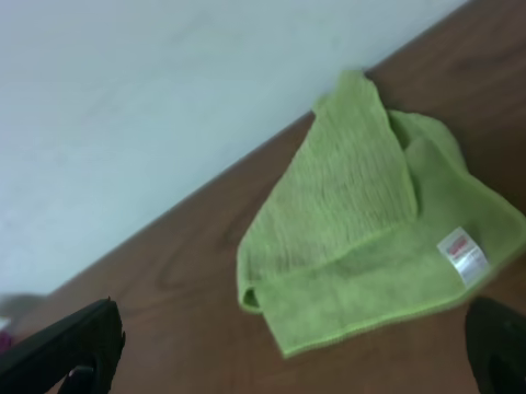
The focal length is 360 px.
- If the cloth seen at (346, 271) and the tag seen at (458, 246) were moved into a crowded drawer, which would need the smaller clear patch, the tag seen at (458, 246) or the cloth seen at (346, 271)?
- The tag
- If the tag seen at (458, 246) were tagged 'small' and the cloth seen at (346, 271) tagged 'large', would the tags be wrong?
- No
